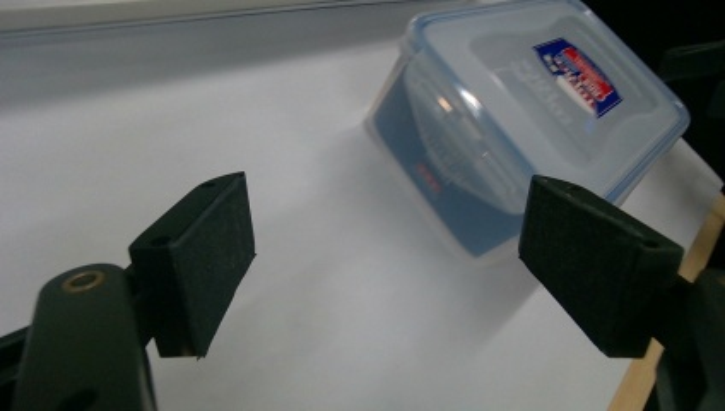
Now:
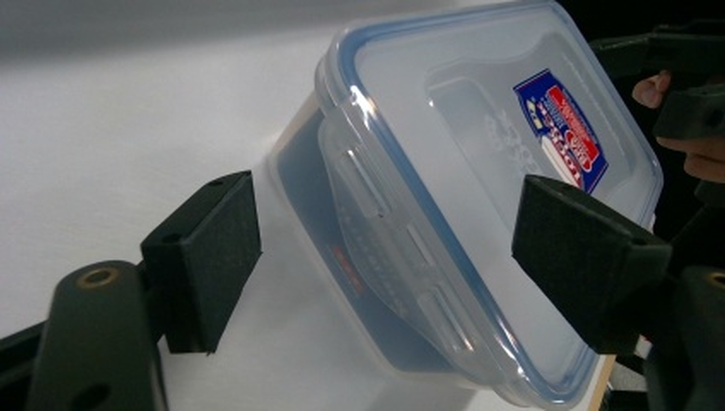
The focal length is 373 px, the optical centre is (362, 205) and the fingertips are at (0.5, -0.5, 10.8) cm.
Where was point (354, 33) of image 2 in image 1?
[420, 19]
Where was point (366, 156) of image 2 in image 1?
[435, 81]
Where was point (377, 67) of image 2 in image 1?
[436, 36]
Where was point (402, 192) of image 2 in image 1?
[459, 97]
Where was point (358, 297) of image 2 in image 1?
[437, 197]
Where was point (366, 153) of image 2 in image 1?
[435, 79]
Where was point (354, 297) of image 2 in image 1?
[434, 199]
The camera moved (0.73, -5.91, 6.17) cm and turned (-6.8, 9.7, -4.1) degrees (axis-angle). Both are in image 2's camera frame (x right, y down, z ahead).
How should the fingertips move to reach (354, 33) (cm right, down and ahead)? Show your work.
Match in image 1: (420, 19)
Lens distortion: small
Corrected for the turn = (420, 19) rotated by (6.8, -9.7, 4.1) degrees = (374, -34)
Disparity in y = -34 − 33 = -67 px
Pixels from centre = -34 − 205 = -239 px
Depth = (focal length × move down − pixels from centre × move ahead) / disparity = (373 × (-5.91) − (-239) × 6.17) / (-67) = (-2204.43 − (-1474.63)) / (-67) = -729.8 / (-67) = 10.9 cm
Right of the camera = (x − centre x) × depth / focal length = (354 − 362) × 10.9 / 373 = -0.2 cm
Down from the camera = (y − centre y) × depth / focal length = (33 − 205) × 10.9 / 373 = -5.0 cm
From the fingertips = (right, down, depth) − fingertips = (-0.2, -5.0, 10.9) − (0.5, -0.5, 10.8) = (-0.7, -4.5, 0.1) cm
Between the fingers? no
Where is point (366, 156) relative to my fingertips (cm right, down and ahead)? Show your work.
Match in image 1: (435, 81)
Lens distortion: small
Corrected for the turn = (435, 81) rotated by (6.8, -9.7, 4.1) degrees = (383, 36)
Disparity in y = 36 − 156 = -120 px
Pixels from centre = 36 − 205 = -169 px
Depth = (focal length × move down − pixels from centre × move ahead) / disparity = (373 × (-5.91) − (-169) × 6.17) / (-120) = (-2204.43 − (-1042.73)) / (-120) = -1161.7 / (-120) = 9.7 cm
Right of the camera = (x − centre x) × depth / focal length = (366 − 362) × 9.7 / 373 = 0.1 cm
Down from the camera = (y − centre y) × depth / focal length = (156 − 205) × 9.7 / 373 = -1.3 cm
From the fingertips = (right, down, depth) − fingertips = (0.1, -1.3, 9.7) − (0.5, -0.5, 10.8) = (-0.4, -0.8, -1.1) cm
Between the fingers? maybe
